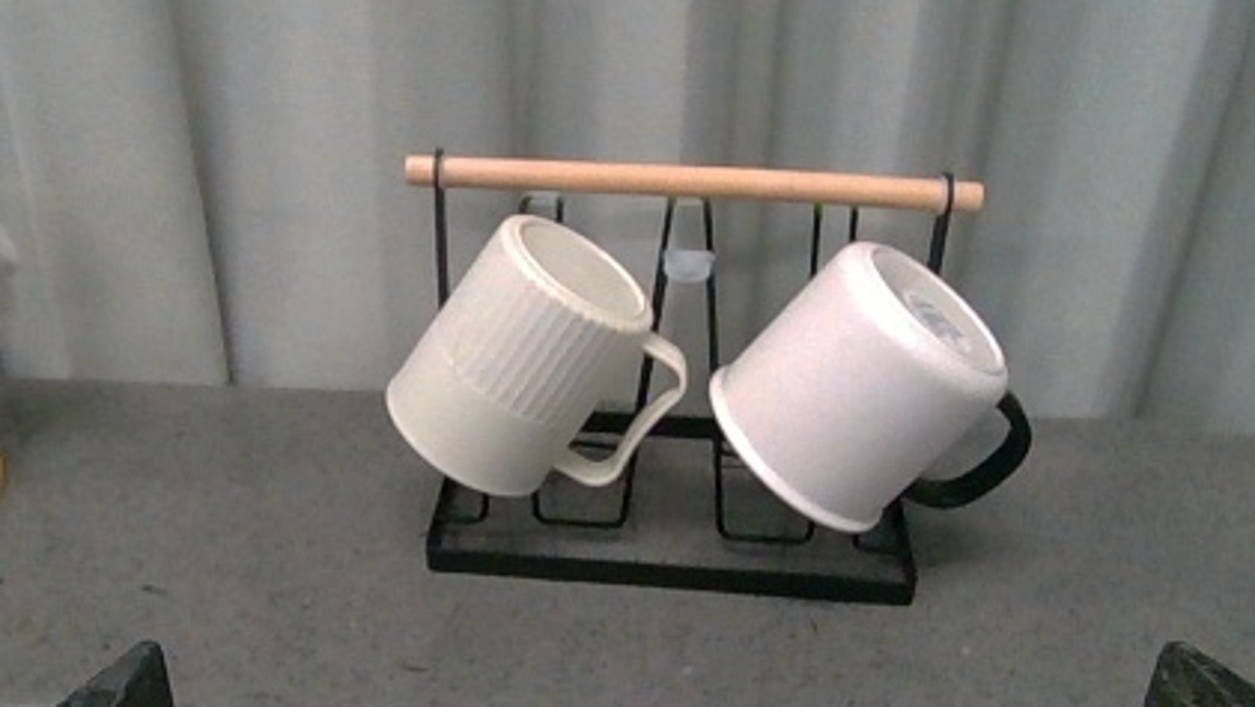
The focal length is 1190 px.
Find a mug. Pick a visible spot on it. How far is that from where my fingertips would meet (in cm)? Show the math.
Where the fingertips would meet: at (632, 675), depth ≈ 10.0 cm
Mug: at (493, 395), depth ≈ 48.7 cm
Ahead = object depth − fingertip depth = 48.7 − 10.0 = 38.7 cm
Right of the fingertips ≈ -2.6 cm
Down from the fingertips ≈ -2.8 cm
Total distance = √(ahead² + right² + down²) = √(38.7² + (-2.6)² + (-2.8)²) = 38.9 cm
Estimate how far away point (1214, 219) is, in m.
0.651
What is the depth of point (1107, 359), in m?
0.667
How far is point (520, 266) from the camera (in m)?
0.472
